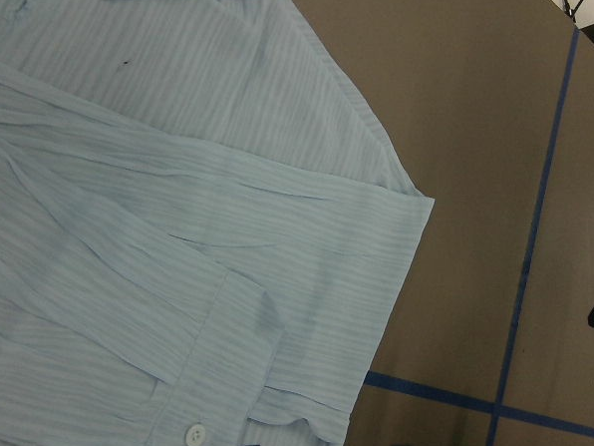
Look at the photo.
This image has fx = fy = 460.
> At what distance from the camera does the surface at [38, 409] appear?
~22.4 cm
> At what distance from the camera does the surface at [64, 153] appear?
~23.5 cm
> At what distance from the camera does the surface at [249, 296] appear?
~28.6 cm
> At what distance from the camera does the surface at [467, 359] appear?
~39.4 cm
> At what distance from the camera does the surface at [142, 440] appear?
~25.3 cm
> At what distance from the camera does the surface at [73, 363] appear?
~23.2 cm
